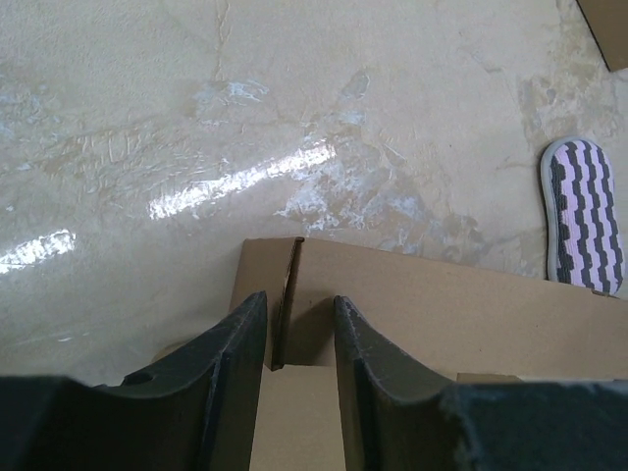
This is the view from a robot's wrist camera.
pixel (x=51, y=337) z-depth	7 in.
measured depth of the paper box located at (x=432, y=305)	7 in.
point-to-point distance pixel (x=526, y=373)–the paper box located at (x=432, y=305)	3 in.
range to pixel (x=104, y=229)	8 in.
